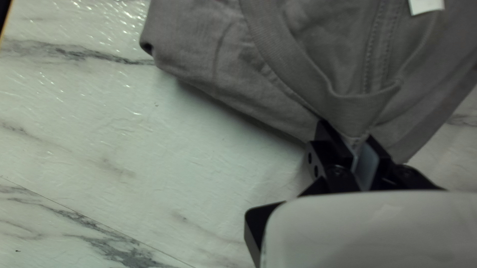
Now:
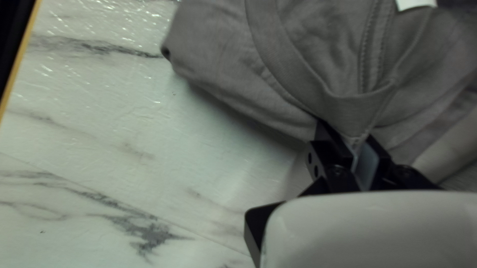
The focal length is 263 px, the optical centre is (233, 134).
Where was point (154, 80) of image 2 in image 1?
[134, 89]
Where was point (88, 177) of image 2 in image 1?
[64, 194]
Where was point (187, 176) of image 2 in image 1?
[172, 198]
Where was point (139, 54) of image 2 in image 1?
[117, 60]
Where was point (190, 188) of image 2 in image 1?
[175, 211]
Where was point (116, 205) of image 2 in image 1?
[95, 226]
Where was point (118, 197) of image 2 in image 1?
[97, 217]
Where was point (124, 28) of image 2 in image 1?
[100, 31]
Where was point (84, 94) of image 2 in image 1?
[59, 104]
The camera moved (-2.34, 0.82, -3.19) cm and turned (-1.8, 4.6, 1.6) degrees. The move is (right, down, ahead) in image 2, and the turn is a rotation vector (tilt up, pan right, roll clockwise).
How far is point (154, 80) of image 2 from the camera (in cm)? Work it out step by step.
In image 1: (134, 89)
Lens distortion: small
Corrected for the turn = (134, 89) rotated by (1.8, -4.6, -1.6) degrees = (107, 82)
Shift in x = 107 - 154 = -47 px
Pixels from centre = 107 - 233 = -126 px
Depth = (focal length * move right - pixels from centre * move ahead) / shift = (263 * (-2.34) - (-126) * (-3.19)) / (-47) = (-615.42 - 401.94) / (-47) = -1017.36 / (-47) = 21.6 cm
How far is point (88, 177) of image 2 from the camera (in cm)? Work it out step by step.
In image 1: (64, 194)
Lens distortion: small
Corrected for the turn = (64, 194) rotated by (1.8, -4.6, -1.6) degrees = (36, 194)
Shift in x = 36 - 88 = -52 px
Pixels from centre = 36 - 233 = -197 px
Depth = (focal length * move right - pixels from centre * move ahead) / shift = (263 * (-2.34) - (-197) * (-3.19)) / (-52) = (-615.42 - 628.43) / (-52) = -1243.85 / (-52) = 23.9 cm
